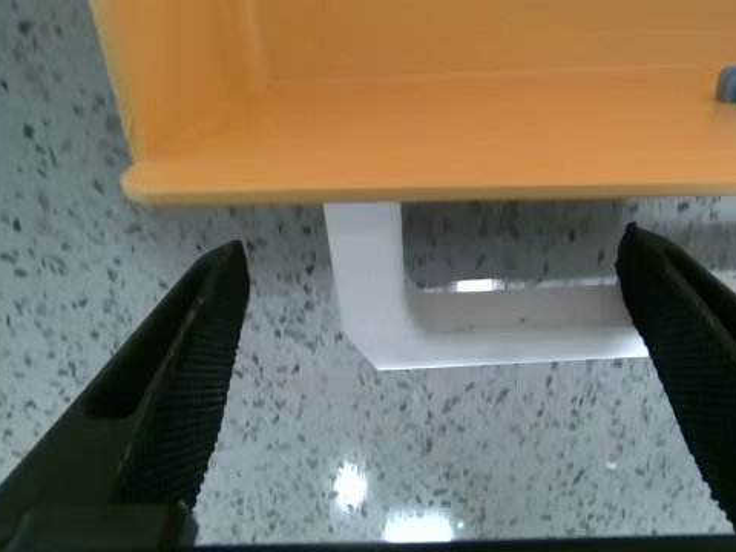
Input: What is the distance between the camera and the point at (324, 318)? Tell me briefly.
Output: Approximately 14.0 centimetres.
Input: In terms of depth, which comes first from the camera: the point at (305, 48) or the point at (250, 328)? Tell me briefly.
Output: Looks like the point at (305, 48).
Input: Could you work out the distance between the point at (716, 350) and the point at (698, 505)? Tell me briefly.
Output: ~14.6 centimetres
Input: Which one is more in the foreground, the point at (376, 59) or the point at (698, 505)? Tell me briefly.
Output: The point at (376, 59) is closer.
